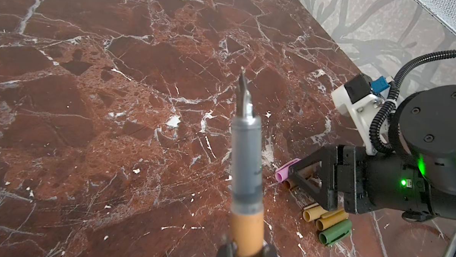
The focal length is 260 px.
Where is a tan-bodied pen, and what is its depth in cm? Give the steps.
Pixel: (246, 207)
Edges: (231, 207), (263, 207)
Size in the image = 263 - 231 = 32 px
Physical size ≈ 1.1 cm
Depth = focal length · physical size / size in the image = 260 · 1.1 / 32 = 8.9 cm
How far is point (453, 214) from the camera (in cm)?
22.6
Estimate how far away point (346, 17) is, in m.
0.781
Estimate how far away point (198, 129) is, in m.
0.340
